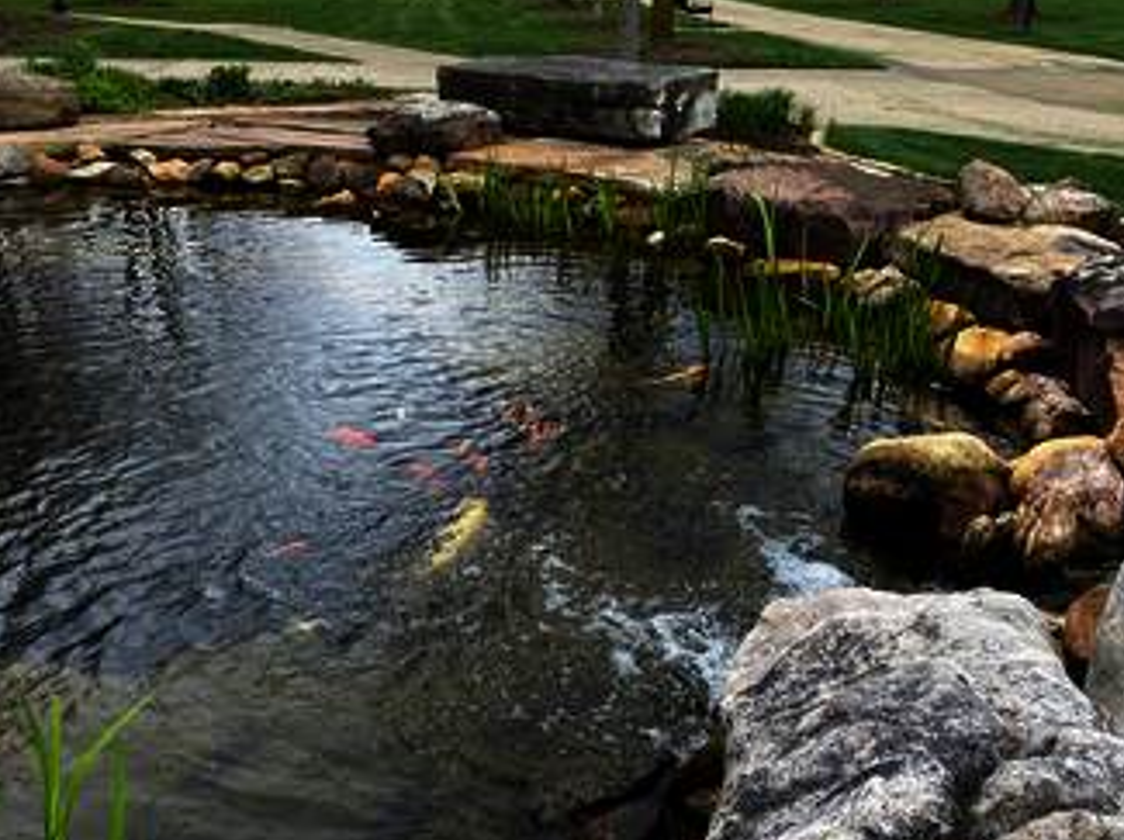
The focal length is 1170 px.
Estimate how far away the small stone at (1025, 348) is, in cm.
594.1
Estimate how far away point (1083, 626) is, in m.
3.270
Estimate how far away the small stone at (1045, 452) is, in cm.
467.6
